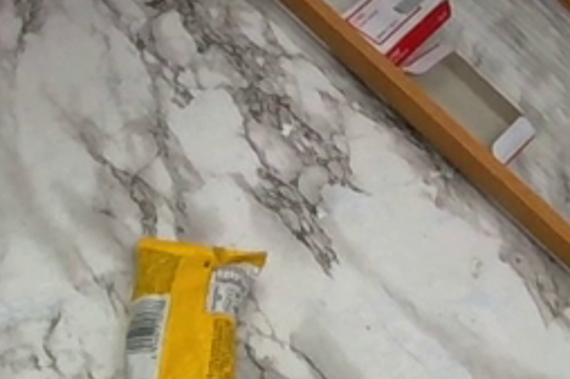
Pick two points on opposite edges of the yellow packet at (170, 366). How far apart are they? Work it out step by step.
Real size ≈ 4.6 cm
Endpoints: (126, 362), (233, 372)
Size in the image = √((233 − 126)² + (372 − 362)²) = 107 px
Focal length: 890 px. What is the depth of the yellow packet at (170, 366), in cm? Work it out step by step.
Distance = focal length × real size ÷ size in the image = 890 × 4.6 ÷ 107 = 38.3 cm
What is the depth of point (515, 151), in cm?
50.1
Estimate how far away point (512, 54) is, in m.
0.563
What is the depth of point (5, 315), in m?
0.394
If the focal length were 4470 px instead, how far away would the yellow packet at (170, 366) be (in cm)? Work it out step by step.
Distance = focal length × real size ÷ size in the image = 4470 × 4.6 ÷ 107 = 192.2 cm
